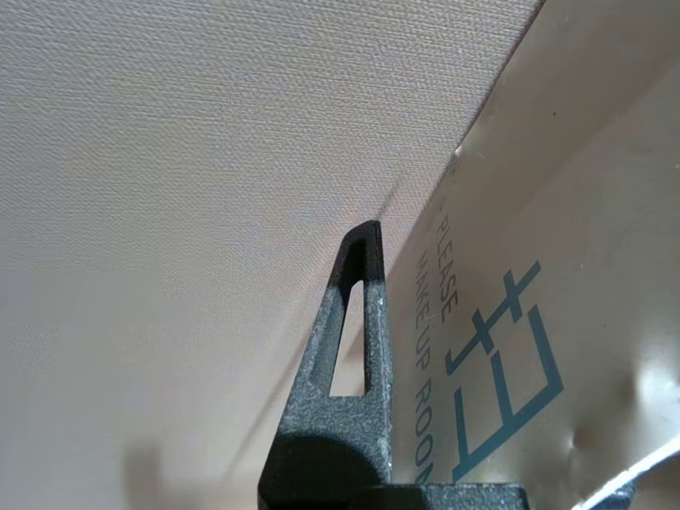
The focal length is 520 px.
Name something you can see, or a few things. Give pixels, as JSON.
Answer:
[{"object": "sign", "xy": [594, 270]}]

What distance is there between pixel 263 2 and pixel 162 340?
18.4cm

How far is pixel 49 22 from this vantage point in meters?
0.129

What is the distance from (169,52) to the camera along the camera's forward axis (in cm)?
14.0

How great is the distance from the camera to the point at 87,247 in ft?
0.647

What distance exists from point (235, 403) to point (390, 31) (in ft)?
0.922

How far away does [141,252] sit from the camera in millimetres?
206

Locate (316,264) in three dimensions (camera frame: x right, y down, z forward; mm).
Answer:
(-10, 4, 236)

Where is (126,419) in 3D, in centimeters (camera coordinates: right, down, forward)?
(-13.8, 10.7, 34.1)

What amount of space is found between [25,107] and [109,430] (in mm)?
268

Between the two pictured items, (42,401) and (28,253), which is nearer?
(28,253)

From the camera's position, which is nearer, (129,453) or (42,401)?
(42,401)

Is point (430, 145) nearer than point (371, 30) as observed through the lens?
No

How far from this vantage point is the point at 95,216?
18.5cm

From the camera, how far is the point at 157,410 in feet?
1.114

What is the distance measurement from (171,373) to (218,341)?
0.144 ft

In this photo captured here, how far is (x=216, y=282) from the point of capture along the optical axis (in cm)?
23.3

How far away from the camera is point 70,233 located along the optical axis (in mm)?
189
